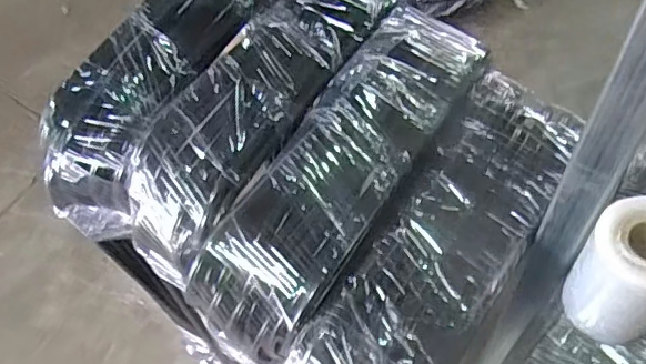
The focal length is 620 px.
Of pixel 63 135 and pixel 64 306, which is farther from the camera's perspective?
pixel 64 306

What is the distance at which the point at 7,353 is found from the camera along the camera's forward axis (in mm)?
1359

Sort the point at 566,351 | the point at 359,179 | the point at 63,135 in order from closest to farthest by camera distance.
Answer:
the point at 566,351, the point at 359,179, the point at 63,135

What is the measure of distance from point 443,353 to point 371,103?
0.214 meters

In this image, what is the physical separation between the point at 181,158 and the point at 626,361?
1.232ft

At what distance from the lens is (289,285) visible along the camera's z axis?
46.4cm

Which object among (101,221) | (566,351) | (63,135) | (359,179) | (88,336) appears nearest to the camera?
(566,351)

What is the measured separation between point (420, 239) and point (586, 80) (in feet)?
4.755

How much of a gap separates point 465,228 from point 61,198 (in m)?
0.368

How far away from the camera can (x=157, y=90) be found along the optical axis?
567 mm

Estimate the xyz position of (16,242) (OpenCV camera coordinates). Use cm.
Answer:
(-73.7, 14.5, 150.2)

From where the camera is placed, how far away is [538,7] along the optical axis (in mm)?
1713

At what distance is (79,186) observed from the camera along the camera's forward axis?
0.573 m

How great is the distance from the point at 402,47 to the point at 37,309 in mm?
1172

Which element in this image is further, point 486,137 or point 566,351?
point 486,137

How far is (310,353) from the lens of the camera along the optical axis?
1.427 ft

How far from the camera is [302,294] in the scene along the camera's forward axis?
1.496 feet

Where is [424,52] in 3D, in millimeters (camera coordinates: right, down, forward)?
(90, -114, 552)

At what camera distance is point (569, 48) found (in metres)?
1.718

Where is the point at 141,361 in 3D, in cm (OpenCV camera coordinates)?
(-38.5, 38.0, 132.1)

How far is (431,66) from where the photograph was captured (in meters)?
0.544

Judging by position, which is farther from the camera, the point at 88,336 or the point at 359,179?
the point at 88,336

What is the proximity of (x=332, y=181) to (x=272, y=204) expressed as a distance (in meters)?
0.051
